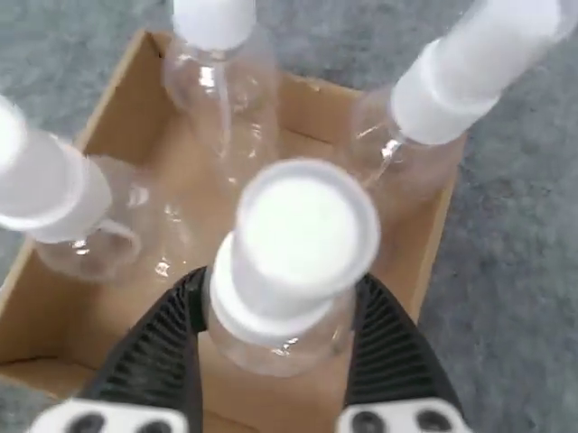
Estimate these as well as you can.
<question>In terms of depth, which comes first from the camera: the point at (x=145, y=253) or the point at (x=136, y=116)?</question>
<answer>point at (x=145, y=253)</answer>
<question>In terms of depth, which comes first from the camera: the point at (x=435, y=175) or the point at (x=414, y=420)?</question>
<answer>point at (x=414, y=420)</answer>
<question>In terms of depth, which comes first from the camera: the point at (x=191, y=51) or the point at (x=245, y=175)?</question>
<answer>point at (x=191, y=51)</answer>
<question>Distance of the point at (x=87, y=372) from the lens? Report lengths in mm. Leave out the unit.</question>
<answer>195</answer>
<question>Tell me the distance between the point at (x=435, y=175) and the point at (x=414, y=420). Report lengths in mm. Leave out the unit.</question>
<answer>90</answer>
<question>Distance of the point at (x=191, y=51) relative to the point at (x=136, y=116)? Report lengths in mm. Leave out the unit.</question>
<answer>81</answer>
